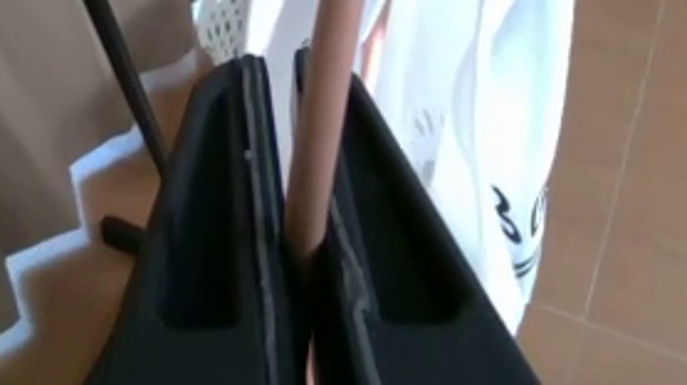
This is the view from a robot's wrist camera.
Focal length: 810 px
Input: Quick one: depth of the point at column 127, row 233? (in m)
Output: 1.321 m.
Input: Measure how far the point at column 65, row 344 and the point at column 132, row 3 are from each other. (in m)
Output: 0.568 m.
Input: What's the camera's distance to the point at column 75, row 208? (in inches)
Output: 52.3 in.
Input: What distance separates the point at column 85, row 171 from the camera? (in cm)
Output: 140.3 cm.
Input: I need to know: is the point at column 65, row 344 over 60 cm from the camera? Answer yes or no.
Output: Yes.
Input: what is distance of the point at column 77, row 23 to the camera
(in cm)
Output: 116.1 cm.
